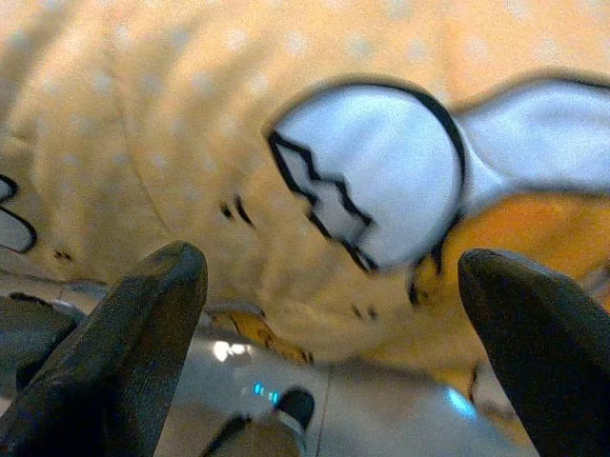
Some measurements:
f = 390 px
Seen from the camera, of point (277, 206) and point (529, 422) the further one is point (277, 206).
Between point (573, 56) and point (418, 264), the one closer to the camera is point (573, 56).
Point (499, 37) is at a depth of 162 millimetres.
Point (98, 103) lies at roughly 193 millimetres from the camera.
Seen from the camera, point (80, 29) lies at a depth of 183 millimetres.
